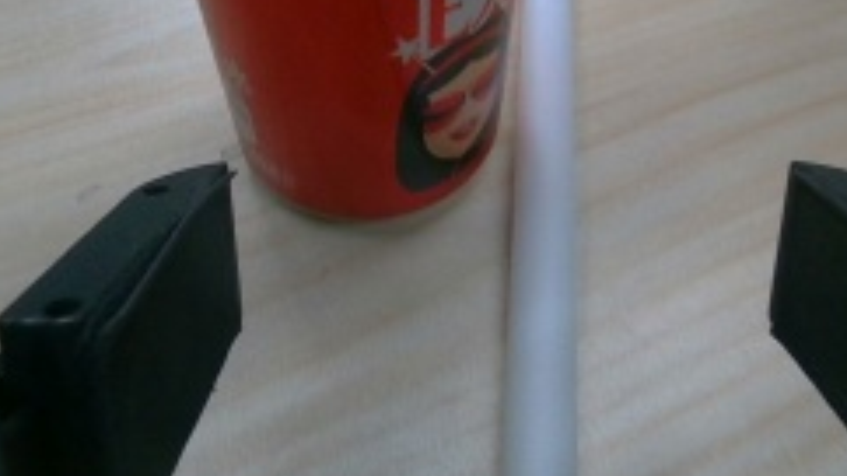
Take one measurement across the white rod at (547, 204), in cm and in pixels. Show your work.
Physical size ~ 1.2 cm
Edges: (516, 204), (575, 204)
Size in pixels = 575 - 516 = 59 px
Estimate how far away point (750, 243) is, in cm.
15.7
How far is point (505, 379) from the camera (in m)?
0.135
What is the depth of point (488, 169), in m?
0.165
